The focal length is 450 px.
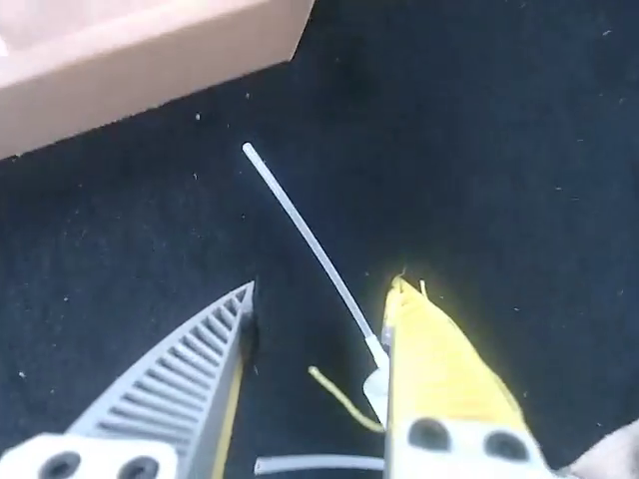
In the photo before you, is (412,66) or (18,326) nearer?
(18,326)

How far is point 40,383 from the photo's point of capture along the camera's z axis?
6.42 inches

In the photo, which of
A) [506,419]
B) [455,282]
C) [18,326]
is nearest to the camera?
[506,419]

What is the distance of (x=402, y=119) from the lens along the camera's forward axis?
0.630ft

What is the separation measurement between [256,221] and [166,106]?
0.187 ft

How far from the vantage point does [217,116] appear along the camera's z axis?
0.180 meters

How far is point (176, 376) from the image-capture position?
94 mm

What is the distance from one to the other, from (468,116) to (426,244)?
0.059 meters

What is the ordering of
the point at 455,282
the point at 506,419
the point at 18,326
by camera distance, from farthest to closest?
1. the point at 455,282
2. the point at 18,326
3. the point at 506,419

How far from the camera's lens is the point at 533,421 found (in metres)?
0.190

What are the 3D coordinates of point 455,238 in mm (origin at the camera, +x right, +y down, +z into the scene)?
(62, 1, 191)

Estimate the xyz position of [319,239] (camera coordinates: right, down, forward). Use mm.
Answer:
(5, 1, 182)

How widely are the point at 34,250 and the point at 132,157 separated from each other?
0.049 meters

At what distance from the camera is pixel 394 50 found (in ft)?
0.637

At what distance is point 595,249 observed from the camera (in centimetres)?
20.0

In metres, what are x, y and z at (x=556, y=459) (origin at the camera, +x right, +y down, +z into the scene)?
(0.104, 0.094, 0.190)

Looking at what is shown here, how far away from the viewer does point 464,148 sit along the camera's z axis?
0.639ft

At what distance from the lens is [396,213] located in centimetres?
18.8

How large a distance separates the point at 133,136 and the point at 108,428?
0.406ft

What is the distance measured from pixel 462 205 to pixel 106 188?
0.143 m

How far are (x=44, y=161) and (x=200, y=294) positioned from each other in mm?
76
